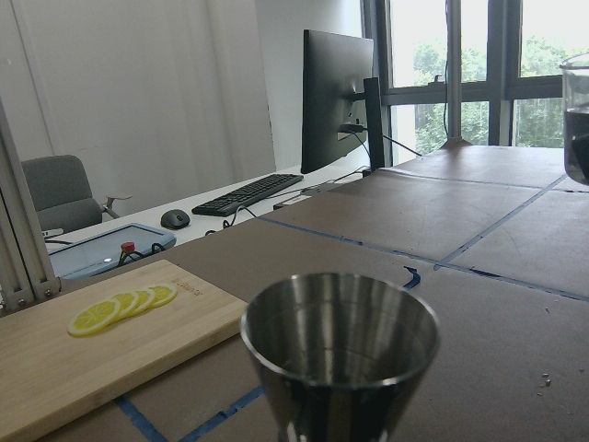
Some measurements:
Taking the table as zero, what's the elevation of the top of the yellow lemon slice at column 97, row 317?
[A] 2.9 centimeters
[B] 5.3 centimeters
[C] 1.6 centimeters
[A]
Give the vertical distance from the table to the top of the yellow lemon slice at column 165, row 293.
2.0 centimeters.
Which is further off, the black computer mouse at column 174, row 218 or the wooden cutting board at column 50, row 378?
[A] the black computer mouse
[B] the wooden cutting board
[A]
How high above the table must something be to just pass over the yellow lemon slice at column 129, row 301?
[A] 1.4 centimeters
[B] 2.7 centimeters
[B]
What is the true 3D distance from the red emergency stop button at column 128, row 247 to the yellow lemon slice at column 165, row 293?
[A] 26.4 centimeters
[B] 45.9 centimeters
[B]
